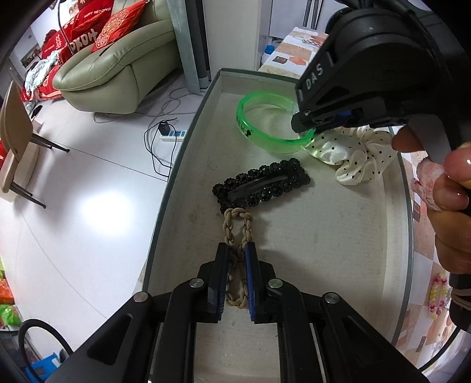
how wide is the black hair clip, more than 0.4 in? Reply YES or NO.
YES

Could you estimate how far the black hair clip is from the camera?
5.6 in

